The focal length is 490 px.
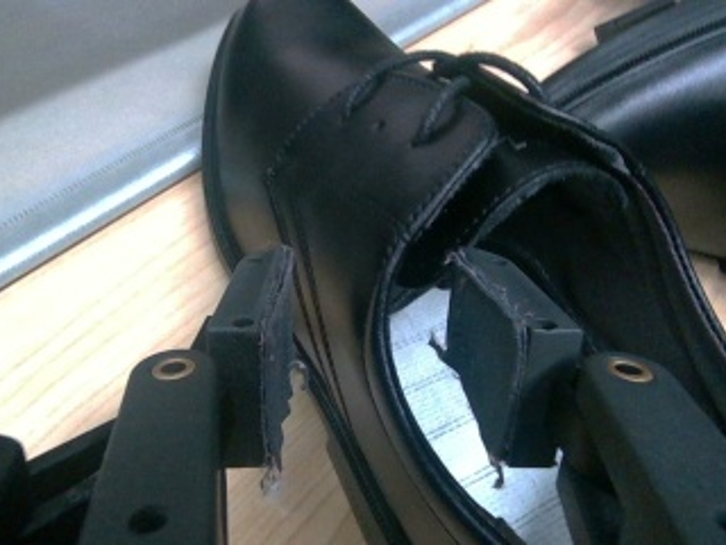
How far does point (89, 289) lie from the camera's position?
18.3 cm

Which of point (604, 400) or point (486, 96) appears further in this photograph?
point (486, 96)

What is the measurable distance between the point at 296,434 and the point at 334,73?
0.123 m

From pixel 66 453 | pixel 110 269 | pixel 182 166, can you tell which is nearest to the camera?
pixel 66 453

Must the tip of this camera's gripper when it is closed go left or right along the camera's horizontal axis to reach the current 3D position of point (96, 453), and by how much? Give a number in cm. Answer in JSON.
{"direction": "left", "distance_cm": 3.9}

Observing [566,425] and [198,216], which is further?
[198,216]

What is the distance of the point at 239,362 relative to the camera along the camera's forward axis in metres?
0.074

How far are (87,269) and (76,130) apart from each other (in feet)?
0.255

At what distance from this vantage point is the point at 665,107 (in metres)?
0.172

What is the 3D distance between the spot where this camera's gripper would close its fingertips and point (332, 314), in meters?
0.013

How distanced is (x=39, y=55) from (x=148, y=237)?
134mm

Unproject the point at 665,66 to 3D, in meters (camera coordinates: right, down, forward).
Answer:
(0.099, -0.068, 0.169)

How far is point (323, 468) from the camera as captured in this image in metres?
0.163

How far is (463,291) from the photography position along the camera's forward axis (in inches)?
3.81

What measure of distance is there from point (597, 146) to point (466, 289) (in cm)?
3.7

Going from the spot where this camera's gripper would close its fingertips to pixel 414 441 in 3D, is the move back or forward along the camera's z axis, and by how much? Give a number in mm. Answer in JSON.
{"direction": "back", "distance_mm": 30}

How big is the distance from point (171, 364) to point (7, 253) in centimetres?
15.7

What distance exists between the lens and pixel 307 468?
0.534 ft

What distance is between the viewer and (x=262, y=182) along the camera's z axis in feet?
0.524

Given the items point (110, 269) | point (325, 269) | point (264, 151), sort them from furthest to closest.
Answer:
point (110, 269), point (264, 151), point (325, 269)

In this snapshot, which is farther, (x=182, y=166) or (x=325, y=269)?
(x=182, y=166)

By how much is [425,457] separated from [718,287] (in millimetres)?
211

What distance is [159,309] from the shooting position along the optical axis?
0.183m

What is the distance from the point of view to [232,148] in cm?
18.4

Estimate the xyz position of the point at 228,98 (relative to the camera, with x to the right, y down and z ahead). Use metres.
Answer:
(-0.055, -0.071, 0.196)

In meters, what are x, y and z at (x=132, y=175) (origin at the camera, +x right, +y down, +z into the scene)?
(-0.100, -0.042, 0.204)

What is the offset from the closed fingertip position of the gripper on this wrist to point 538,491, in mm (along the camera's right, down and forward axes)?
(57, 67, 57)
